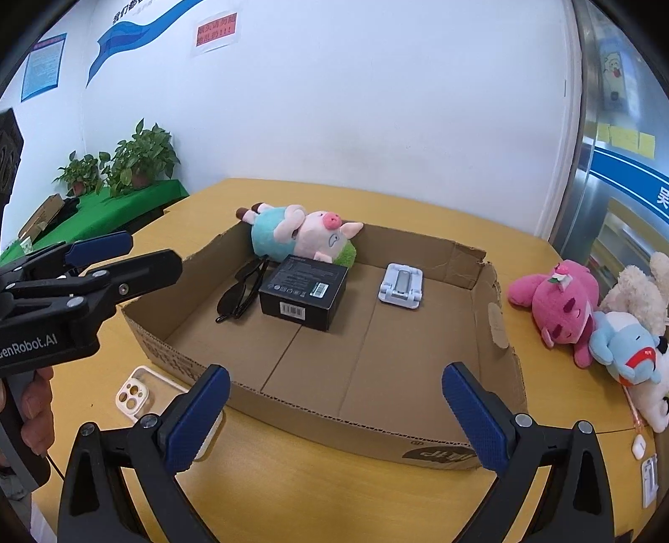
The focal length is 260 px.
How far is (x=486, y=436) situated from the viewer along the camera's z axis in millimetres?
60

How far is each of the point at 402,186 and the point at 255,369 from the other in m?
0.783

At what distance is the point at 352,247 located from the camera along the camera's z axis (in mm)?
425

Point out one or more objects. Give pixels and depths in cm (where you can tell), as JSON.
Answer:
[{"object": "pig plush", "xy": [301, 233], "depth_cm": 39.2}, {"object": "white phone stand", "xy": [400, 286], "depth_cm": 38.7}, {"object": "black box", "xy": [305, 292], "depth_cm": 33.0}, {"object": "shallow cardboard tray", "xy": [473, 271], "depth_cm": 41.6}, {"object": "clear phone case", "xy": [141, 395]}]

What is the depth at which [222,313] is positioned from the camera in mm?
335

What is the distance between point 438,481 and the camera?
0.176m

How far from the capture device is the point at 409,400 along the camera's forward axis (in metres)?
0.255

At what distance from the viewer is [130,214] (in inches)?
34.37

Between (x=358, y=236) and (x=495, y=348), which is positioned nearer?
(x=495, y=348)

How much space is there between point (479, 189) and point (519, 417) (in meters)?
0.900

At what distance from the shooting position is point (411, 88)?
0.656 metres

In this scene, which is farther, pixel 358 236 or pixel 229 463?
pixel 358 236

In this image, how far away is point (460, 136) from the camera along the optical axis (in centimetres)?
69.4

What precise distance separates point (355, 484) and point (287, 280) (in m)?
0.263

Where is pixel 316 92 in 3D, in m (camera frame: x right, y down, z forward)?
(-0.064, -0.633, 0.746)

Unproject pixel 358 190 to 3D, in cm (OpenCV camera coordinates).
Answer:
(8.5, -28.9, 89.1)

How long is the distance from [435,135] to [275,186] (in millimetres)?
590

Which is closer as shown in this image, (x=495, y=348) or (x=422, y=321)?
(x=495, y=348)
